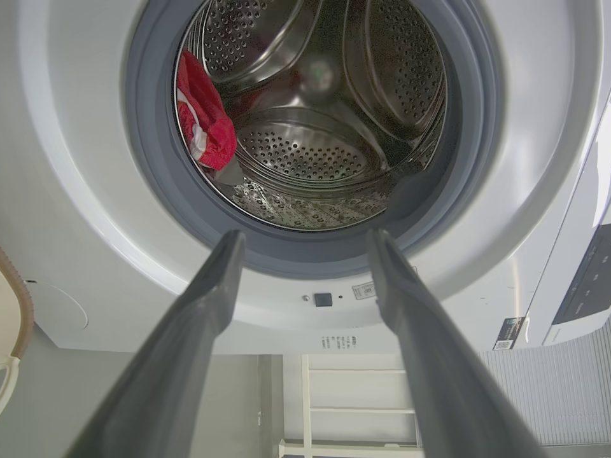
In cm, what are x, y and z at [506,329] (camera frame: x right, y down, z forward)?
(25.6, 12.8, 39.4)

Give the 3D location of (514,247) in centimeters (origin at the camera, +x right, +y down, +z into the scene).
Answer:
(21.8, 1.9, 32.1)

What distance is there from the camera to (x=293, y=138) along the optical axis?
2.264 ft

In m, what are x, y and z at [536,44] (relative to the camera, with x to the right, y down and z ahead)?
(0.181, -0.145, 0.233)

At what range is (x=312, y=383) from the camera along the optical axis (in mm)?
2218

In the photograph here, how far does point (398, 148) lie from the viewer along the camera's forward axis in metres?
0.673

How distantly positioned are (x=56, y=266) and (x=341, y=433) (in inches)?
89.80

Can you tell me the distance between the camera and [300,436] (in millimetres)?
2156

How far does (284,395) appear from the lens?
85.34 inches

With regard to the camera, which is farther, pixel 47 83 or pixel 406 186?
pixel 406 186

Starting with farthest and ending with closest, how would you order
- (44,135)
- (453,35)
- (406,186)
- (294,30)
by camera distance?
(294,30)
(406,186)
(44,135)
(453,35)

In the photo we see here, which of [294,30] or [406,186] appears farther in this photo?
[294,30]

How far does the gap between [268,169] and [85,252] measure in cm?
41.9

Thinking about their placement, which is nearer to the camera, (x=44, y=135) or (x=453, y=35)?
(x=453, y=35)

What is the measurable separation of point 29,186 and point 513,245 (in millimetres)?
514

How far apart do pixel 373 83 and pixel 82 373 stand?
0.785 m

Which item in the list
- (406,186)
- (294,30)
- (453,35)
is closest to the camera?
(453,35)

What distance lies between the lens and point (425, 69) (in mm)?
567

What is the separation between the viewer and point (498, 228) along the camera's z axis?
0.326 m

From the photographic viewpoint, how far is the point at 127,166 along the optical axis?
0.328m

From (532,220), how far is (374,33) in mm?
434

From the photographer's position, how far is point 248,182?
690 millimetres

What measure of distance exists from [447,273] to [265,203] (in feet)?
1.347
